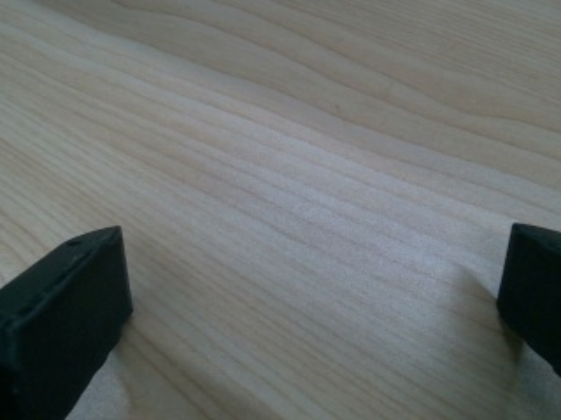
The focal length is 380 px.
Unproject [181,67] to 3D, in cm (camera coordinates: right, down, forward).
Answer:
(-3.5, -5.1, 13.6)

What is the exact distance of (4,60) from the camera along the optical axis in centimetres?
13.7

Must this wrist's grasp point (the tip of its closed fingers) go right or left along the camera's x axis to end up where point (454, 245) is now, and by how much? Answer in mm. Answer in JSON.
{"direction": "right", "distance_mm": 40}

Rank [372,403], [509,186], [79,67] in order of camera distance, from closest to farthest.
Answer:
[372,403] < [509,186] < [79,67]

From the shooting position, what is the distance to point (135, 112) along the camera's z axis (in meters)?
0.13

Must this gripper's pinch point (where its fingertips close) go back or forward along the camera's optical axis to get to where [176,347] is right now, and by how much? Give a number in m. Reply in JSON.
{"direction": "back", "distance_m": 0.018}

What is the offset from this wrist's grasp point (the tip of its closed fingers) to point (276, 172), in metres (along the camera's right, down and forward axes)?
(-0.010, -0.018, 0.004)

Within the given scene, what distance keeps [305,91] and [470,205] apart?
64 millimetres

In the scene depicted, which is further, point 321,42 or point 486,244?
point 321,42

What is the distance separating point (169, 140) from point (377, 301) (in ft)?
0.26

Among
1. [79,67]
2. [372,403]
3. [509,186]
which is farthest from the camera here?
[79,67]

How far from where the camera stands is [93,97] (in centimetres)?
12.9

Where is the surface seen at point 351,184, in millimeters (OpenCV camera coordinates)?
(21, -8, 115)

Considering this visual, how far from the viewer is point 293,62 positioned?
0.450 feet

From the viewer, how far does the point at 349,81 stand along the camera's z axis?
0.437 feet

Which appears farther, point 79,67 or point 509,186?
point 79,67

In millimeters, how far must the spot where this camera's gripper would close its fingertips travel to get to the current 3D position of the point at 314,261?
11

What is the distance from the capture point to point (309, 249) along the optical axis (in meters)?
0.11

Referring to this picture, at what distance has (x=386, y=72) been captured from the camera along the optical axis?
0.14 m

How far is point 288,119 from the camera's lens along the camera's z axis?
0.412ft

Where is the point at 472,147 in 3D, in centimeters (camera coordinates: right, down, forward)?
(6.1, -2.0, 12.1)

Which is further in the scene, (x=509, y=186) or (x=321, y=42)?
(x=321, y=42)

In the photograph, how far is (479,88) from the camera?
0.13 m

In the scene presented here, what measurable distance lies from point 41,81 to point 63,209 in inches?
2.13

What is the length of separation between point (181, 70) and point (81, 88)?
0.04 m

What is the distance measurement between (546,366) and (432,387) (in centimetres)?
2.9
